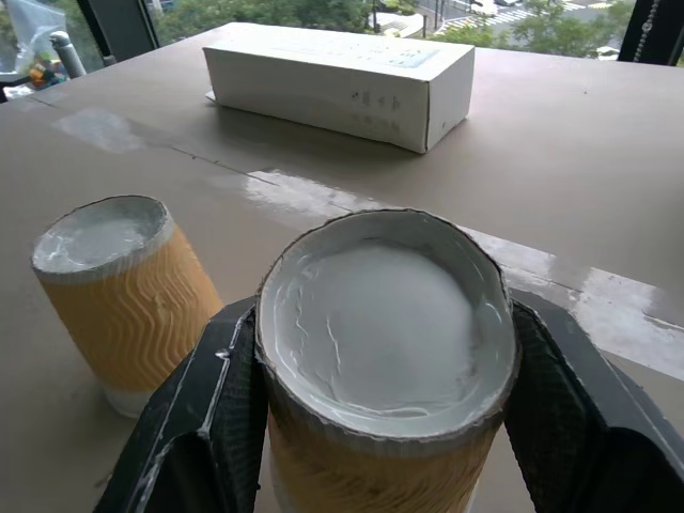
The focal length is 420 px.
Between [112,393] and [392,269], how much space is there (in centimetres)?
16.8

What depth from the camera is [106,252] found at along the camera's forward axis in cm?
17.1

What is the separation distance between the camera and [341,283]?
8.9 centimetres

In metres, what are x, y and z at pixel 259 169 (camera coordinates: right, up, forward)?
(-0.071, 0.081, 0.380)

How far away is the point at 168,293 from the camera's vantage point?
16.9 centimetres

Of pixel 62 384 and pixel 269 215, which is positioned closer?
pixel 62 384

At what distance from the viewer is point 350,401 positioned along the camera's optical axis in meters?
0.073

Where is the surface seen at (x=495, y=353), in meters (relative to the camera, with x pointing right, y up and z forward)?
(0.028, -0.017, 0.075)

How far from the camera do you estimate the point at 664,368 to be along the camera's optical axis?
0.652 feet

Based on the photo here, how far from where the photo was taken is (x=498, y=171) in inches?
13.64

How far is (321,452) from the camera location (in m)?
0.074

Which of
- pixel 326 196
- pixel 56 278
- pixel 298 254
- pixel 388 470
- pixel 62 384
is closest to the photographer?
pixel 388 470

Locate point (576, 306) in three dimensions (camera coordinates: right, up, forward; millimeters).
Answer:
(133, -26, 232)

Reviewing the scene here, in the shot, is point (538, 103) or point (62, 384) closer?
point (62, 384)

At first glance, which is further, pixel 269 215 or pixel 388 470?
pixel 269 215

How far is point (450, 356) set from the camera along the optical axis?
0.077 m

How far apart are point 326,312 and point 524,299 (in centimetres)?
4.0

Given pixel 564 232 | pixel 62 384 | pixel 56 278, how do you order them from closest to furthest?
pixel 56 278, pixel 62 384, pixel 564 232

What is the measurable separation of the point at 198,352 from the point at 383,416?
0.034m

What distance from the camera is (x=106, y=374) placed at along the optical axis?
185 mm

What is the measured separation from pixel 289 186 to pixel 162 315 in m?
0.206

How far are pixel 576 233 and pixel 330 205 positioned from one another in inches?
6.82

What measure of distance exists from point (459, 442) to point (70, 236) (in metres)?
0.173
